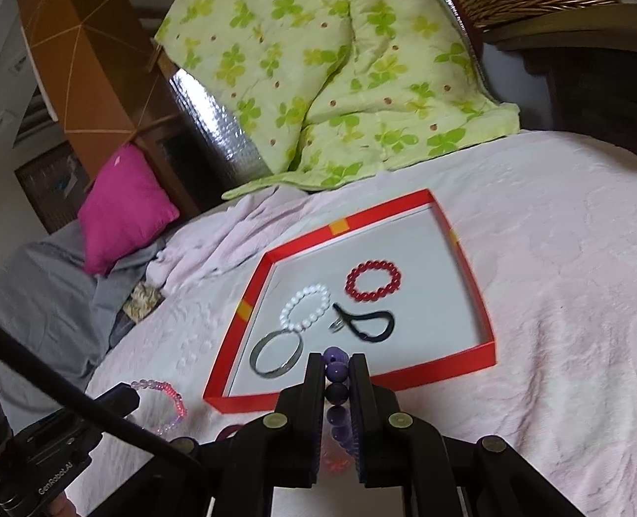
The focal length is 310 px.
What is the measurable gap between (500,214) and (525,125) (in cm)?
75.7

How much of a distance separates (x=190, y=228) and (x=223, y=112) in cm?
49.3

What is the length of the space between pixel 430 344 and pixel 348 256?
0.609 feet

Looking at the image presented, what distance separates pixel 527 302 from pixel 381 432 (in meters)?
0.215

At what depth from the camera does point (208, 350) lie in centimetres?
39.3

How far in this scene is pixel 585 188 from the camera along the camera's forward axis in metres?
0.275

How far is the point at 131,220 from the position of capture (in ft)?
2.621

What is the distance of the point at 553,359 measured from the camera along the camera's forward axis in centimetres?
15.9

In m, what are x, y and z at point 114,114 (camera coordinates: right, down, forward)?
(-0.728, -0.528, 0.818)

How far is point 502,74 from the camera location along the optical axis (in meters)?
0.710

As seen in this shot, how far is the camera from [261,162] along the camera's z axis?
3.464 feet

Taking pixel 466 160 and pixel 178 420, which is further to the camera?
pixel 466 160

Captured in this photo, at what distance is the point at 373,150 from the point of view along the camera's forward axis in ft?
2.346

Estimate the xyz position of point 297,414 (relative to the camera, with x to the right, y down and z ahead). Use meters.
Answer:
(-0.007, 0.046, 0.082)

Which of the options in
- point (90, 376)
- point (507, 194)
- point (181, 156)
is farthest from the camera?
point (181, 156)

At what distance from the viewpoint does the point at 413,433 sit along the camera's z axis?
0.065m

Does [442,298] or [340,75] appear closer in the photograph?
[442,298]

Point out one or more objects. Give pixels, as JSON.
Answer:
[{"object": "dark red ring", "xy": [227, 432]}, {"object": "purple bead bracelet", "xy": [340, 396]}]
